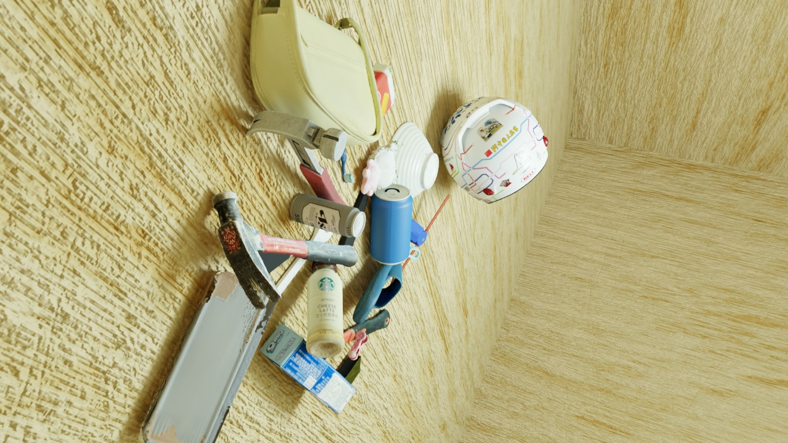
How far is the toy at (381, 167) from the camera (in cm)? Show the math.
Edges: (392, 139), (361, 192)
Real span ~ 11.2 cm
Apparent span = sqrt((392 - 361)**2 + (192 - 139)**2) = 61 px
Focal length ~ 560 px
Distance = focal length * real span / apparent span = 560 * 11.2 / 61 = 102.8 cm
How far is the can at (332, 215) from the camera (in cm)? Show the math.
Edges: (290, 205), (364, 226)
Real span ~ 11.3 cm
Apparent span = sqrt((364 - 290)**2 + (226 - 205)**2) = 77 px
Distance = focal length * real span / apparent span = 560 * 11.3 / 77 = 82.2 cm
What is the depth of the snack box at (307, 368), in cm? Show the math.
Edges: (270, 336), (349, 400)
Real span ~ 16.8 cm
Apparent span = sqrt((349 - 270)**2 + (400 - 336)**2) = 102 px
Distance = focal length * real span / apparent span = 560 * 16.8 / 102 = 92.2 cm
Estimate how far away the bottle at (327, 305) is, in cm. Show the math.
Edges: (325, 263), (325, 358)
Real span ~ 14.8 cm
Apparent span = 358 - 263 = 95 px
Distance = focal length * real span / apparent span = 560 * 14.8 / 95 = 87.2 cm
